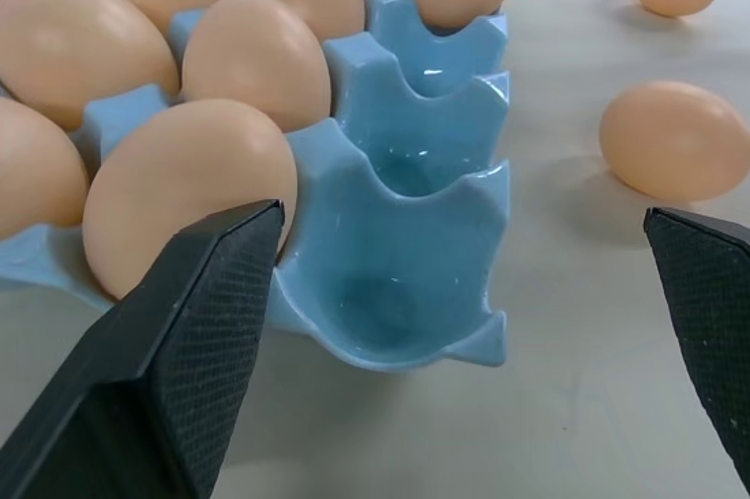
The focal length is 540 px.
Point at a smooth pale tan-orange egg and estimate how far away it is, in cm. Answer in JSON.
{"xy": [675, 141], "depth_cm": 16.7}
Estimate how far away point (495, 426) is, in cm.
11.7
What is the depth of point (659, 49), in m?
0.285
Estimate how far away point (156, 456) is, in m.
0.061
